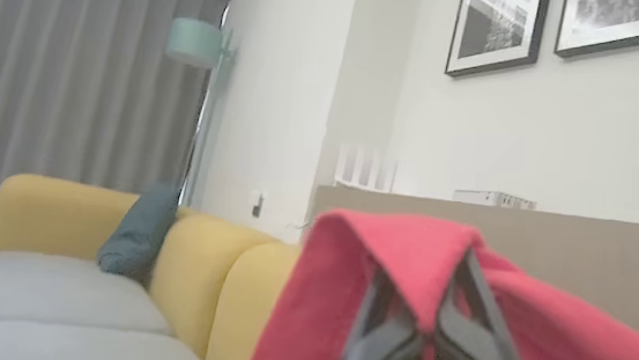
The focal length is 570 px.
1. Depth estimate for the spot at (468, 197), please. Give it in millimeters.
1397 millimeters
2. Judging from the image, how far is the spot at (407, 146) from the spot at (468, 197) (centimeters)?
74.4 centimeters
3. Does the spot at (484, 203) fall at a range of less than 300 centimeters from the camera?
yes
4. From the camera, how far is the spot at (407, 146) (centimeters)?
212.0 centimeters
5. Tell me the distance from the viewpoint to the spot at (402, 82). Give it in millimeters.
2266 millimeters
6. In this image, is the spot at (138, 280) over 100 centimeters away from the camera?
yes
